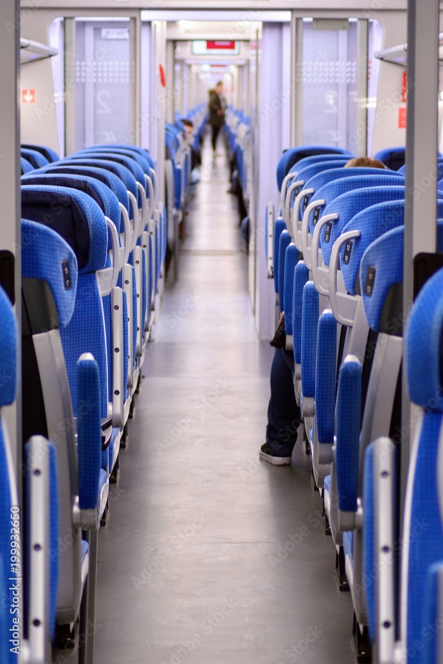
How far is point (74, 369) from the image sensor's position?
6376 millimetres

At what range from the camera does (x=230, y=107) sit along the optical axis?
203 feet

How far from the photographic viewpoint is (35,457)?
3.52 meters

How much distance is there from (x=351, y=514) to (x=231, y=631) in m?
1.45

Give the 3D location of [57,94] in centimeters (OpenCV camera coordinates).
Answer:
(-135, -196, 1581)

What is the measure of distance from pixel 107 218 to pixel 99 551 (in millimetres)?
1276

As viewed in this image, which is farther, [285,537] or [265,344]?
[265,344]

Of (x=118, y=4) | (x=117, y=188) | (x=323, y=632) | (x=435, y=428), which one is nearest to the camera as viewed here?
(x=435, y=428)

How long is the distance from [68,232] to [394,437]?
5.38 ft

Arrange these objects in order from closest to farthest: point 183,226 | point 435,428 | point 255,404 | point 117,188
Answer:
point 435,428 < point 117,188 < point 255,404 < point 183,226

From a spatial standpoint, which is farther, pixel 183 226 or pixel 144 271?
pixel 183 226

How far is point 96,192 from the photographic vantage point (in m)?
7.33

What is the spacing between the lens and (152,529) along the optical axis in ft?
25.7

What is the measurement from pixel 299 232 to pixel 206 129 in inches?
2645

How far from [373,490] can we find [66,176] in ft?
13.0

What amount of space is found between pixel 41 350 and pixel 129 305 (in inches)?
141

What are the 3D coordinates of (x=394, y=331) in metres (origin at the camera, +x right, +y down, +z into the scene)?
(0.40, 0.00, 4.45)

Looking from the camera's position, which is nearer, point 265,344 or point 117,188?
point 117,188

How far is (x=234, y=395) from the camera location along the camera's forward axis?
1207cm

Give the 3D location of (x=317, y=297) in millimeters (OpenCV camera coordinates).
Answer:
(341, -122, 6836)

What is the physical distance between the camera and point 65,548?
187 inches

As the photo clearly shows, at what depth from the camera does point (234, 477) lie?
9.09m

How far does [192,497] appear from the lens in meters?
8.56
